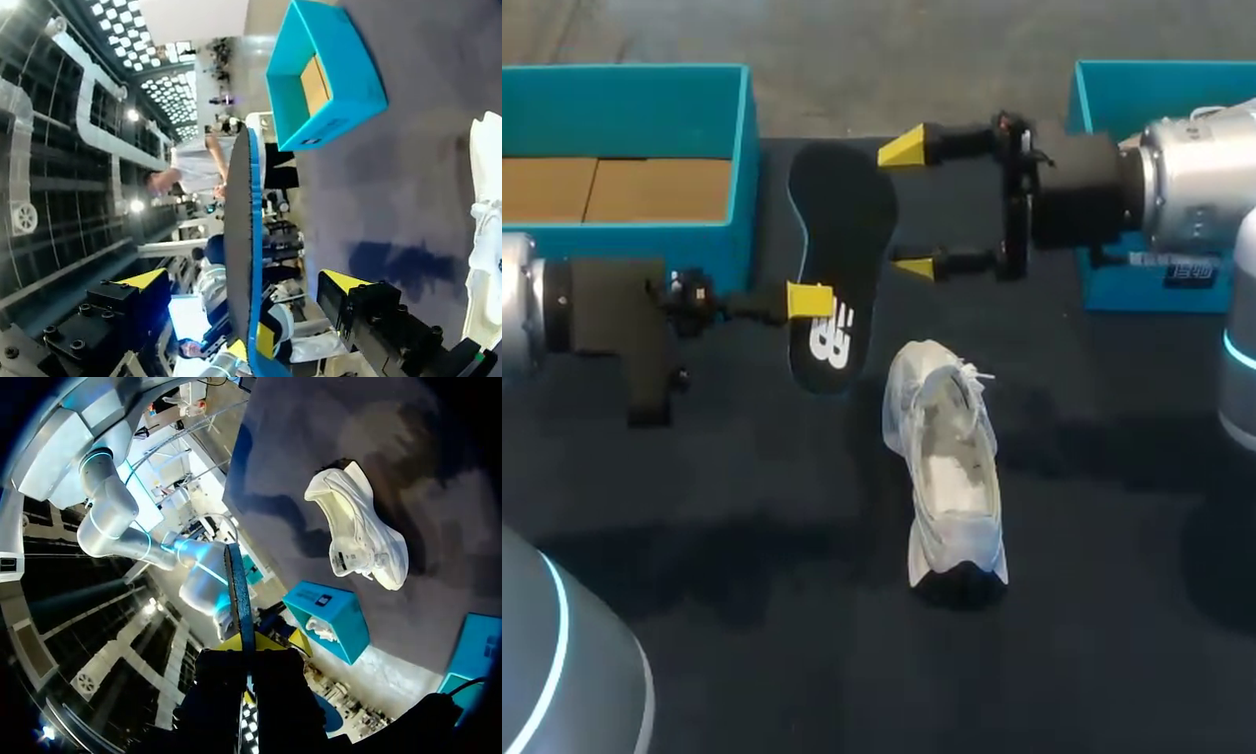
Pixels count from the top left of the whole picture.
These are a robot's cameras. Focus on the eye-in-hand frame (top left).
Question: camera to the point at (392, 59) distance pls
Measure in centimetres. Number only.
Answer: 26.9

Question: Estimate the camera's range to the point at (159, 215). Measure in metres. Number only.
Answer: 6.482

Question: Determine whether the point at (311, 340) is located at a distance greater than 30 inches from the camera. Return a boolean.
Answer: True

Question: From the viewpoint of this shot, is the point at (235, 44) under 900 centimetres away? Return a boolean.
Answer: True

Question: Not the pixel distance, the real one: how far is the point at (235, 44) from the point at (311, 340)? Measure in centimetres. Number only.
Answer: 696.0

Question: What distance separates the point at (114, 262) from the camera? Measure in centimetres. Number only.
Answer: 453.0

